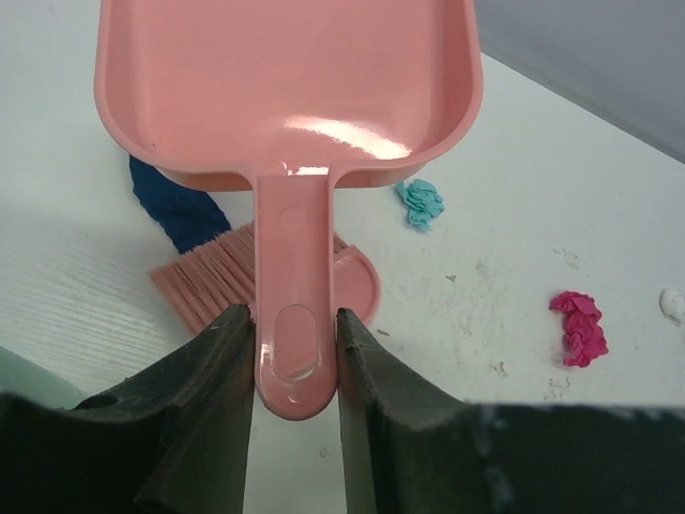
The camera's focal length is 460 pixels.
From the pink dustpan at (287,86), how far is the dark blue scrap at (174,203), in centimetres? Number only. 21.4
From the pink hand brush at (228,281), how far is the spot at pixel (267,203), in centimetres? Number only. 14.0
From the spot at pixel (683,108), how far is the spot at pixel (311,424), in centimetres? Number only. 58.1
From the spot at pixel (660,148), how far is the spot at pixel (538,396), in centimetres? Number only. 41.6
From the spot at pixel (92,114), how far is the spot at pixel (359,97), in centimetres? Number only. 27.9
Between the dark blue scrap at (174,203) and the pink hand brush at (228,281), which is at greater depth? dark blue scrap
